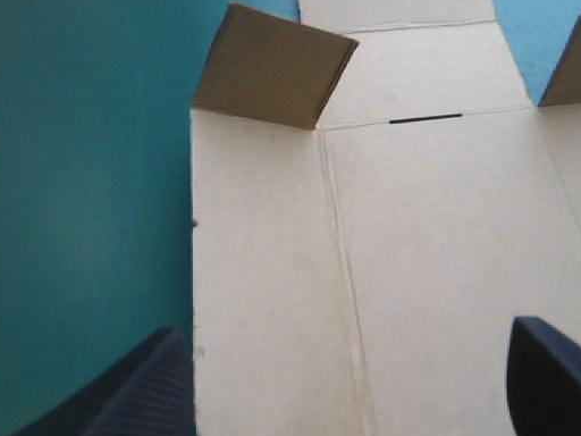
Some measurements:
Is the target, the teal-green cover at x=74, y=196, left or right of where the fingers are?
left
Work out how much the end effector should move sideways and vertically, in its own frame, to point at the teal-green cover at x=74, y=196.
191 mm left, then 60 mm down
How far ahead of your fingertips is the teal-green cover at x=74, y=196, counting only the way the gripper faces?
285 mm
